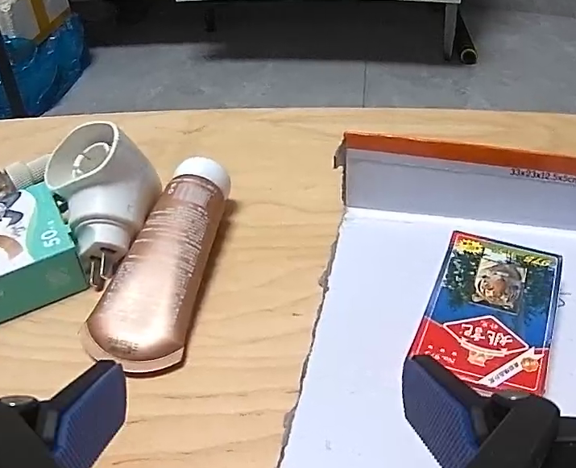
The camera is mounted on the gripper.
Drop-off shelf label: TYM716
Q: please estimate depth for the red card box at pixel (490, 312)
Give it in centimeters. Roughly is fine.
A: approx. 25 cm
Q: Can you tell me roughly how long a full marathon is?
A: About 42.2 kilometres
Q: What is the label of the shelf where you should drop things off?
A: TYM716
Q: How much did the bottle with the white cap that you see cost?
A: I can't tell its price from the photo.
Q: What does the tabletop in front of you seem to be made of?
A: Light-coloured wood
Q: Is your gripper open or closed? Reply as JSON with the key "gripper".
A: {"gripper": "open"}
